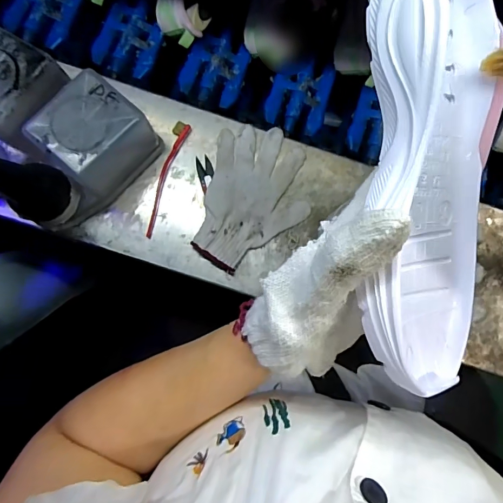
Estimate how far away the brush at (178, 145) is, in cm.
55.4
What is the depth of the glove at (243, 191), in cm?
55.4
